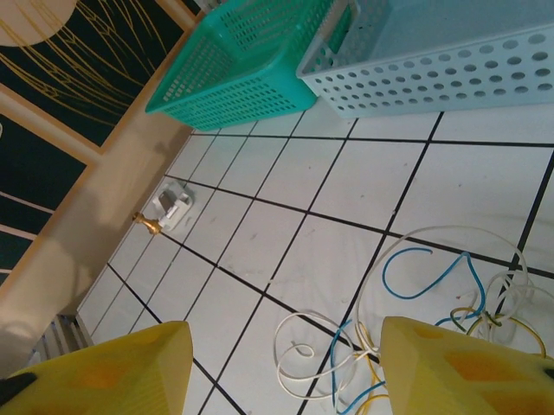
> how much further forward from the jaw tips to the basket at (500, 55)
around 20.3 cm
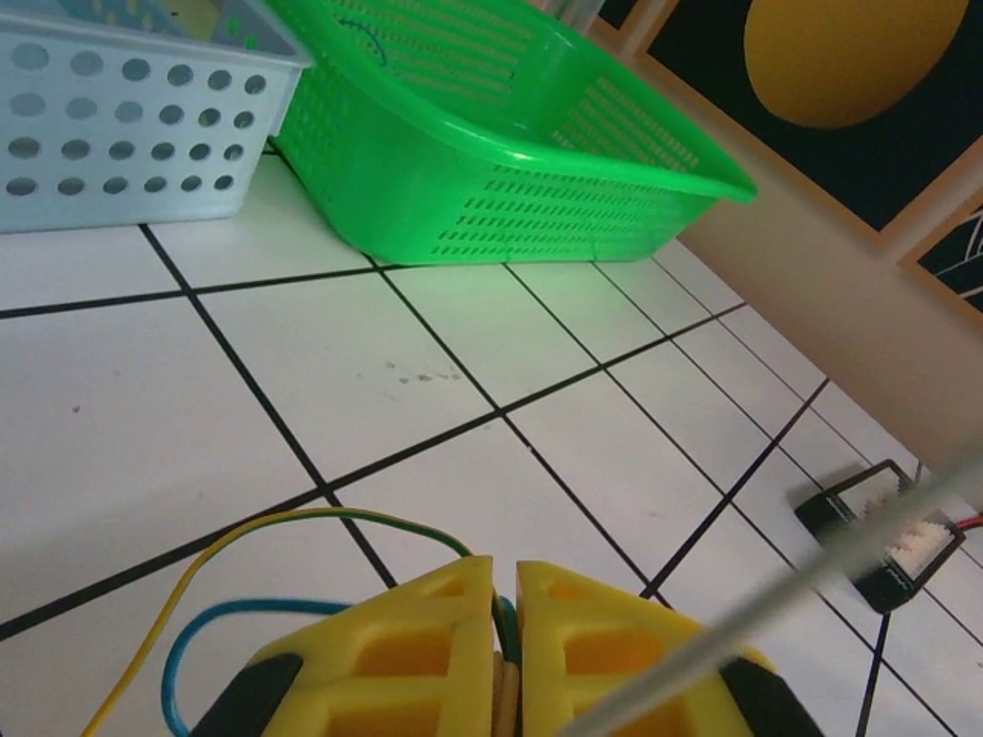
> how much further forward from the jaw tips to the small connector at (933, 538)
around 22.8 cm
